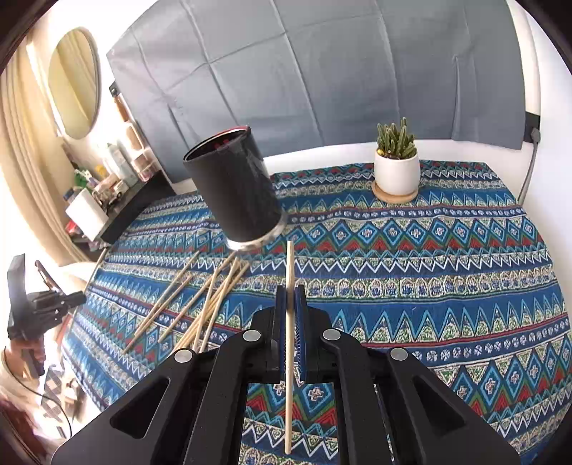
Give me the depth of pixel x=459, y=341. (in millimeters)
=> Around 150mm.
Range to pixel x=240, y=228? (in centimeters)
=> About 32.3cm.
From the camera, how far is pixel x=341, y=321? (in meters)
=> 0.218m, roughly.
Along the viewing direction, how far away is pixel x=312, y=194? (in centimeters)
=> Its depth is about 39.9cm.
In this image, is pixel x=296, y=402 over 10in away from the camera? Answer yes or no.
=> no
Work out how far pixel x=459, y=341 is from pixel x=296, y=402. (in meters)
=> ~0.174m
